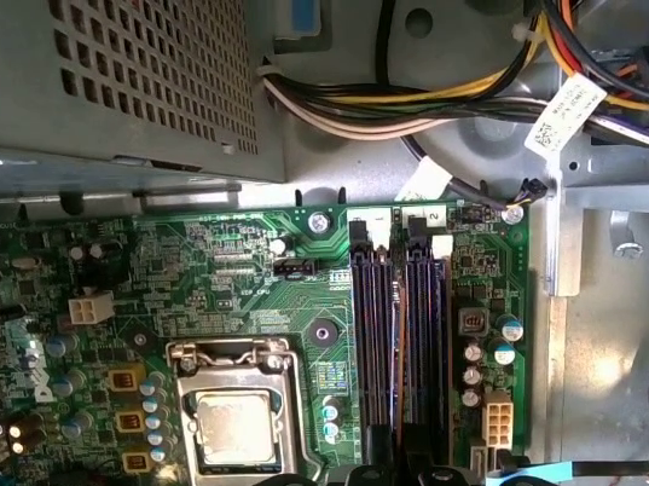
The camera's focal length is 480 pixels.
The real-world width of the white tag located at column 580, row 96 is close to 12 millimetres.
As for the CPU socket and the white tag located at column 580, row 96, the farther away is the CPU socket.
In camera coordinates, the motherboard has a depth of 191 millimetres.
